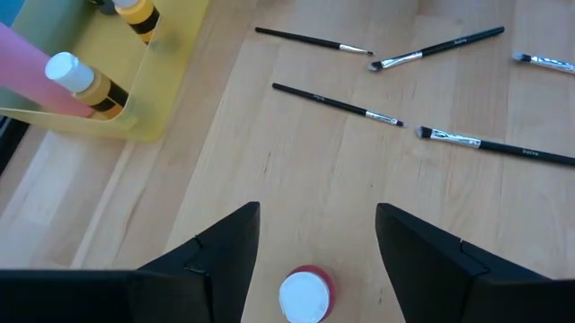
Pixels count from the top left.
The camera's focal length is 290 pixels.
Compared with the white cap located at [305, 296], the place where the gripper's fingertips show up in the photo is higher.
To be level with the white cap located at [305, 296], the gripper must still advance 0.024 m.
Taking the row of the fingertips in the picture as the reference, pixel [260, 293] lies below it.
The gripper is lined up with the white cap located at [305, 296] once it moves 0.002 m left and 0.063 m down.
